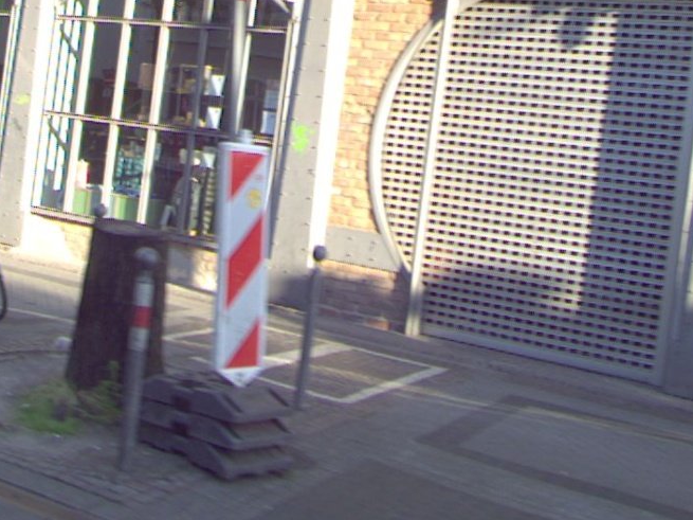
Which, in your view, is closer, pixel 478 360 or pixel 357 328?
pixel 478 360

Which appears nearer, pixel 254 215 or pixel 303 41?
pixel 254 215

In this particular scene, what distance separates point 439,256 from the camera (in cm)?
961

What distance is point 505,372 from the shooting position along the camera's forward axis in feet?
28.0

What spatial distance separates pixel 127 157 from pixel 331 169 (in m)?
2.68

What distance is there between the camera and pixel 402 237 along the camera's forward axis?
977 centimetres

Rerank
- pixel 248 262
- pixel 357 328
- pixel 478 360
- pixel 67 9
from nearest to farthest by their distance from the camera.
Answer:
1. pixel 248 262
2. pixel 478 360
3. pixel 357 328
4. pixel 67 9

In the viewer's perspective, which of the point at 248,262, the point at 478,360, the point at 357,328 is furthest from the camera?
the point at 357,328

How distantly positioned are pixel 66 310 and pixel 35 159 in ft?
12.1

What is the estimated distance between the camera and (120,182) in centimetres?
1331

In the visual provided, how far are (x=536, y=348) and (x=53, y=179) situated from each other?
19.2ft

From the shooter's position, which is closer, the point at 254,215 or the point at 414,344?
the point at 254,215

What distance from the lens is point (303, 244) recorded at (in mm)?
9949

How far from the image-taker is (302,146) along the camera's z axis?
9.94 m

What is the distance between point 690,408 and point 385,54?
152 inches

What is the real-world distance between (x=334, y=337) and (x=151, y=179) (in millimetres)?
3078

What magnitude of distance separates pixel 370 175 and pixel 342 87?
0.86 meters

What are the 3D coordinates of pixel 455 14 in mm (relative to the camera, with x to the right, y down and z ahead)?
(968, -2118, 9310)

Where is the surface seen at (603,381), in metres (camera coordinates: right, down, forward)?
(2.05, 0.92, 8.76)

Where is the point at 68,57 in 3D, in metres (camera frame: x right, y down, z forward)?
(-3.22, -2.24, 11.70)

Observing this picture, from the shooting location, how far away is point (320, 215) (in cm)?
990

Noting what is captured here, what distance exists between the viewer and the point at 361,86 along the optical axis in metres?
9.72

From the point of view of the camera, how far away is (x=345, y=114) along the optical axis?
982 cm
